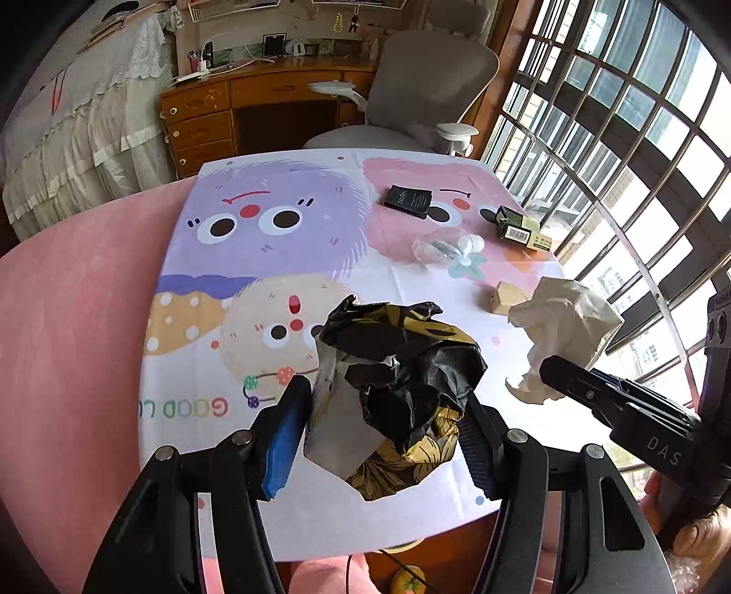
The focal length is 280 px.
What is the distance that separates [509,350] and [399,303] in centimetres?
15.3

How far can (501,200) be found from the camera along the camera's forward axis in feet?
1.68

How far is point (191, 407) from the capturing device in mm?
235

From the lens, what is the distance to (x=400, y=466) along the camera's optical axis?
82 millimetres

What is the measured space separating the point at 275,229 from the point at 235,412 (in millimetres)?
257

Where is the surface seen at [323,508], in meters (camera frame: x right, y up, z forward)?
(-0.049, -0.182, 0.211)

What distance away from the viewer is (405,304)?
33.9 cm

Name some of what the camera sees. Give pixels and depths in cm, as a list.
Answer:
- crumpled black-and-gold wrapper (402, 392): 8.0 cm
- wooden desk (256, 105): 92.6 cm
- cartoon-printed tablecloth (273, 255): 35.1 cm
- grey office chair (424, 95): 81.9 cm

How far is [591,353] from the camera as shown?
0.424 feet

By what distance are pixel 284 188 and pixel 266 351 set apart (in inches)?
11.55

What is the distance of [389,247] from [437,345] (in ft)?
1.03

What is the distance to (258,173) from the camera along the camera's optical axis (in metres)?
0.45

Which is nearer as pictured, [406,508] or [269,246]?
[406,508]

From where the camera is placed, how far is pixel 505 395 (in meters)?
0.30

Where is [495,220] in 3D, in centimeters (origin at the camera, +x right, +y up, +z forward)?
(22.1, 17.2, 46.9)

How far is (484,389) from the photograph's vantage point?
29.7cm

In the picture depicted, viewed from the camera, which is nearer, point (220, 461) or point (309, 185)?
point (220, 461)

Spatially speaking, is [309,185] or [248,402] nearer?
[248,402]
